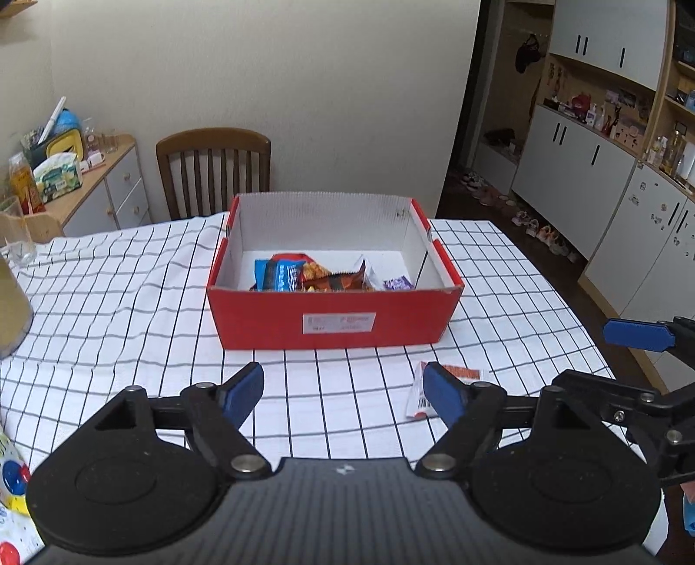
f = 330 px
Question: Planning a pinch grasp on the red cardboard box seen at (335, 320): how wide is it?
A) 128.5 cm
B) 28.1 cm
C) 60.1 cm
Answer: B

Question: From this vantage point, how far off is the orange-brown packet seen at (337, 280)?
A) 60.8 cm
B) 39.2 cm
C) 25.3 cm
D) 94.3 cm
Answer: B

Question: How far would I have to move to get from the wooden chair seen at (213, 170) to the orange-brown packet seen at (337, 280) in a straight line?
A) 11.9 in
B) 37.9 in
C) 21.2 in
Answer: B

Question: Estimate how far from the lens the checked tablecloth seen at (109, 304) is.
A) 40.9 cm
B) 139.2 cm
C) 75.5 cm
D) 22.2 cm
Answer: A

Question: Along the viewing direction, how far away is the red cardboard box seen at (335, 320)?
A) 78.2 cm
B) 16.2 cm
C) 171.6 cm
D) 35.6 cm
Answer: D

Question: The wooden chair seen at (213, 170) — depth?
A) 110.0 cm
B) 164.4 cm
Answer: A

